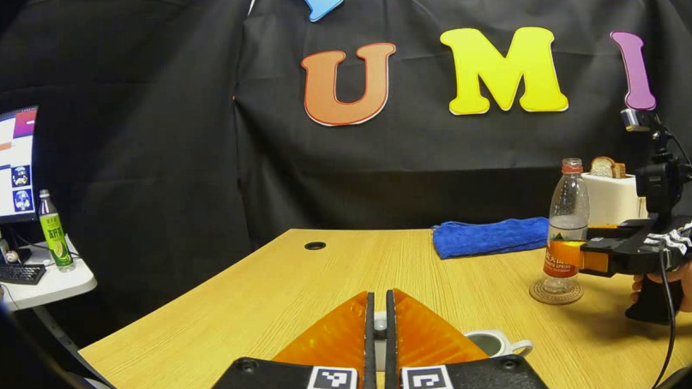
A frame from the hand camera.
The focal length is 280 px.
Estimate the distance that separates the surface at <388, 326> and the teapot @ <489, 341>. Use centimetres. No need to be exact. 15 centimetres
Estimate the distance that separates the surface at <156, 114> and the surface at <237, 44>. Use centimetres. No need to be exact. 47 centimetres
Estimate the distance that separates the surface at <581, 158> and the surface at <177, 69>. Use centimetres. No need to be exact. 126 centimetres
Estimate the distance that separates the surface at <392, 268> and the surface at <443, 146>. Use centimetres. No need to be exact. 41 centimetres
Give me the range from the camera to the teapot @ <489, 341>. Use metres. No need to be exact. 0.18 metres
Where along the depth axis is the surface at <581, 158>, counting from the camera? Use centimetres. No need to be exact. 55 centimetres
